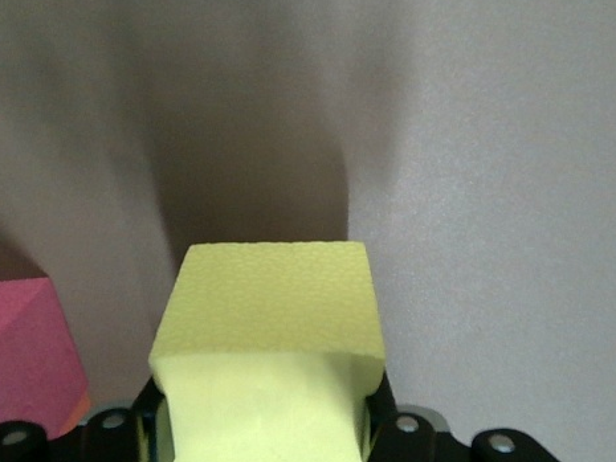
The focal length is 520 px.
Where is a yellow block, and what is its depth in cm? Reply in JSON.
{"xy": [268, 356], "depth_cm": 12.5}
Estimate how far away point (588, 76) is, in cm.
17.0
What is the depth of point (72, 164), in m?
0.19
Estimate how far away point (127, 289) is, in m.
0.21
